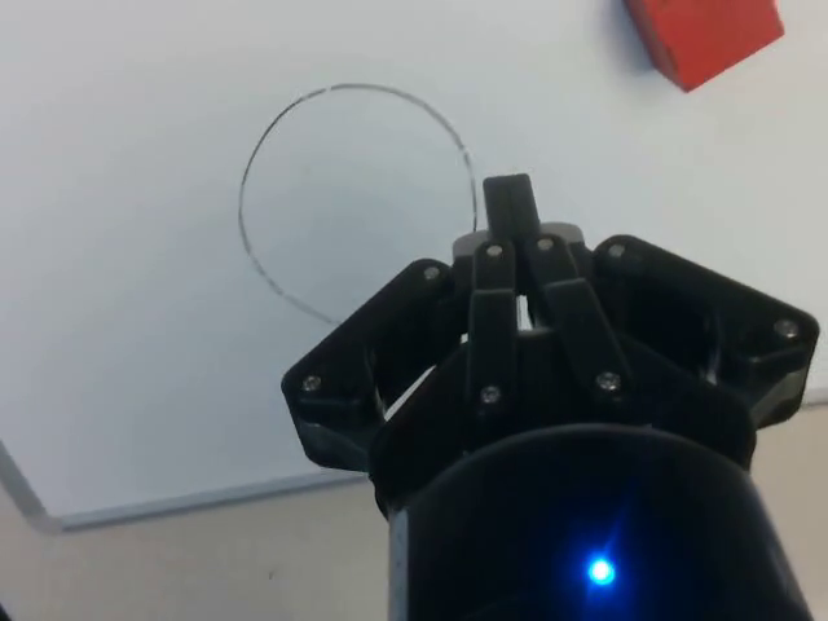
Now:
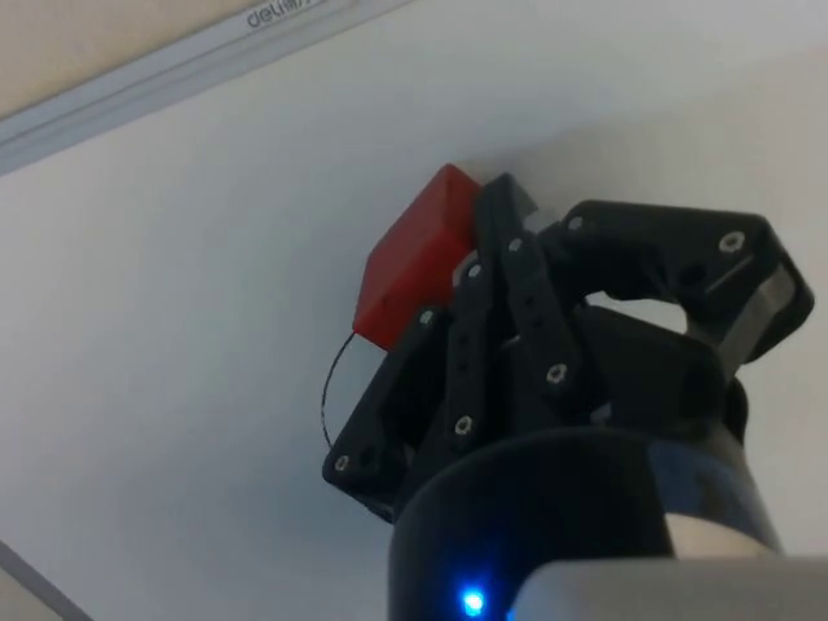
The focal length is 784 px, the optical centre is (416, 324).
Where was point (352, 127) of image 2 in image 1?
out of view
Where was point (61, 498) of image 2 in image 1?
out of view
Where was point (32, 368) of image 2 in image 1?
[1, 114]
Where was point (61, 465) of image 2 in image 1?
out of view
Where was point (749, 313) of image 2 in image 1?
moved
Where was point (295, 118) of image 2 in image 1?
out of view
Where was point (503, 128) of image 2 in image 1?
out of view
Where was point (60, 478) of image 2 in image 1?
out of view
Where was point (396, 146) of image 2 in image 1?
out of view
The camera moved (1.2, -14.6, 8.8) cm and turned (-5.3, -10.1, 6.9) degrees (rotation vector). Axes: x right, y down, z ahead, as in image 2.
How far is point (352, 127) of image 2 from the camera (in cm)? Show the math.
Match in image 1: out of view, so can't triangulate
Depth by eye ≈ 26.9 cm
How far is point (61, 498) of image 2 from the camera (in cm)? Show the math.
Match in image 1: out of view, so can't triangulate
Depth by eye ≈ 40.5 cm
